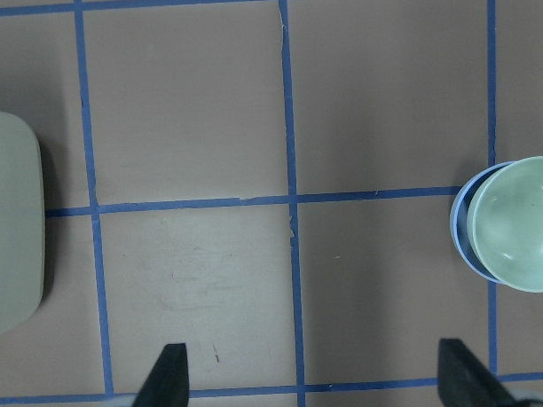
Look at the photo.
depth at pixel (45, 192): 506 mm
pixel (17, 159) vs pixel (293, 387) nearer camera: Pixel (17, 159)
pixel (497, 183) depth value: 468 mm
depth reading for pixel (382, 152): 494 mm
